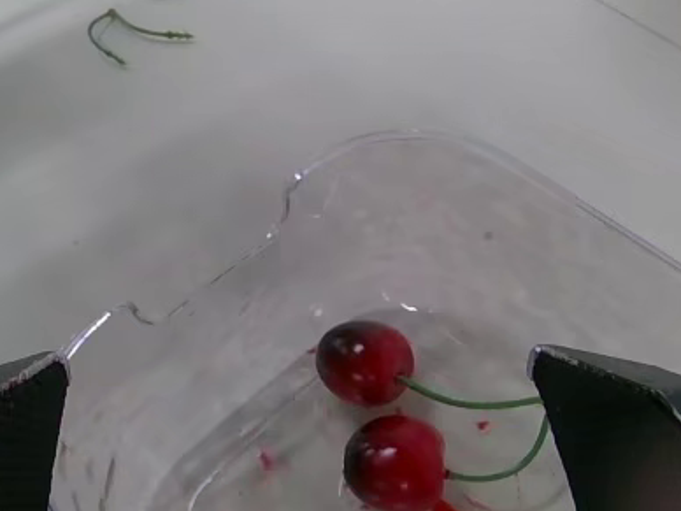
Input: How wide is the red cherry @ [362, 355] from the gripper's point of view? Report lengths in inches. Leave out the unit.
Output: 1.2
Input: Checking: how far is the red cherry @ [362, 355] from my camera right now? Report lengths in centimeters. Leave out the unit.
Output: 21.3
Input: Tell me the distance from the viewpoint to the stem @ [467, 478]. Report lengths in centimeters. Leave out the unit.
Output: 20.4
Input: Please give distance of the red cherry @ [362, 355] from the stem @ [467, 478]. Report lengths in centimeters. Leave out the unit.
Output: 4.8
